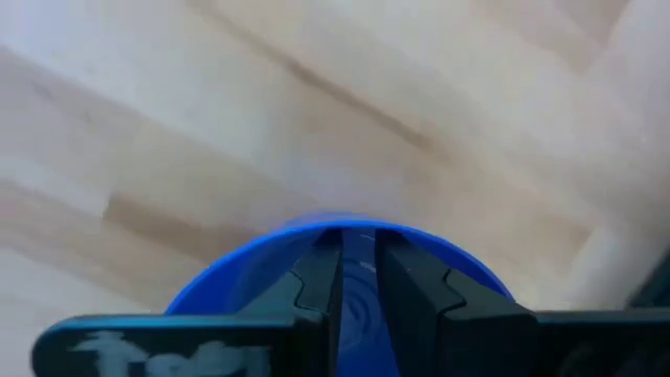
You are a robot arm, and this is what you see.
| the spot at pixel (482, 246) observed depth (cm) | 14.1 |
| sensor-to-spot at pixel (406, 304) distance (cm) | 7.8 |
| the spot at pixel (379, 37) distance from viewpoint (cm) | 11.8 |
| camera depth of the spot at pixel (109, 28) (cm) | 11.3 |
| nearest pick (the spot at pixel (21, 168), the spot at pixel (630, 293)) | spot at pixel (21, 168) |
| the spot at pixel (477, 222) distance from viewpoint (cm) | 13.8 |
